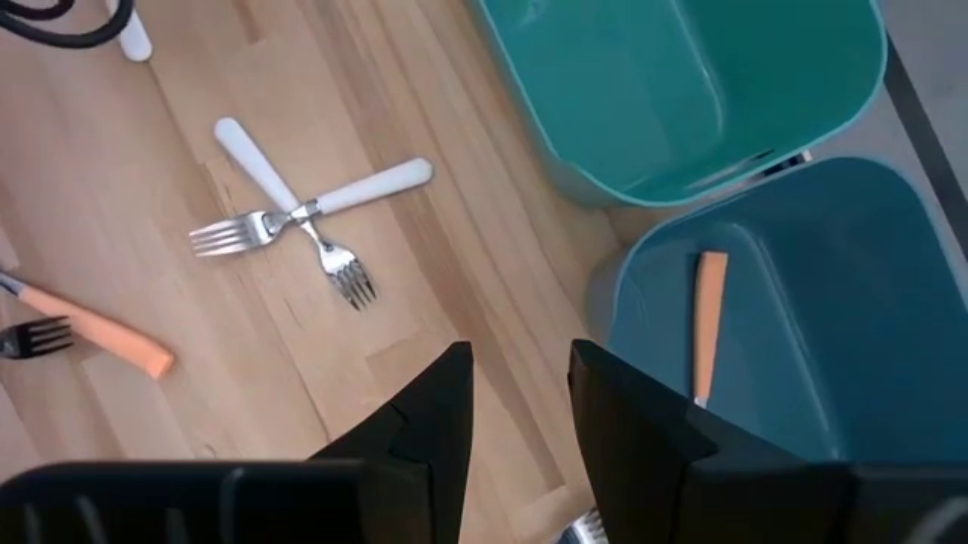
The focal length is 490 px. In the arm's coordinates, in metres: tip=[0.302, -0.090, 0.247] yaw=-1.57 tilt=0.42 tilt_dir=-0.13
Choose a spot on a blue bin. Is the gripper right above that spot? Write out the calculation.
Blue bin: pixel (800, 302)
Going straight down, the gripper lands at: (474, 321)
Error right in the image ≈ 0.247 m
Error up in the image ≈ 0.013 m
Image right, in the arm's axes = (cos(yaw), sin(yaw)) = (cos(-1.57), sin(-1.57)) = (0.001, -1.000)
Image up, in the arm's axes = (-sin(yaw), cos(yaw)) = (1.000, 0.001)
Move = error right * image right + error up * image up = 0.247 * (0.001, -1.000) + 0.013 * (1.000, 0.001) = (0.013, -0.247) m
Goal = tip + move = (0.302, -0.090) + (0.013, -0.247) = (0.315, -0.337) m
Length of the move = sqrt(0.013^2 + (-0.247)^2) = 0.247 m
Lined up (within 0.02 m)? 0.247 >= 0.02, so no
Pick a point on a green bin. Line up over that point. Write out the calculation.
Green bin: pixel (682, 91)
Going straight down, the gripper lands at: (474, 321)
Error right in the image ≈ 0.160 m
Error up in the image ≈ 0.176 m
Image right, in the arm's axes = (cos(yaw), sin(yaw)) = (cos(-1.57), sin(-1.57)) = (0.001, -1.000)
Image up, in the arm's axes = (-sin(yaw), cos(yaw)) = (1.000, 0.001)
Move = error right * image right + error up * image up = 0.160 * (0.001, -1.000) + 0.176 * (1.000, 0.001) = (0.176, -0.160) m
Goal = tip + move = (0.302, -0.090) + (0.176, -0.160) = (0.478, -0.250) m
Length of the move = sqrt(0.176^2 + (-0.160)^2) = 0.238 m
Lined up already (within 0.02 m)? 0.238 >= 0.02, so no
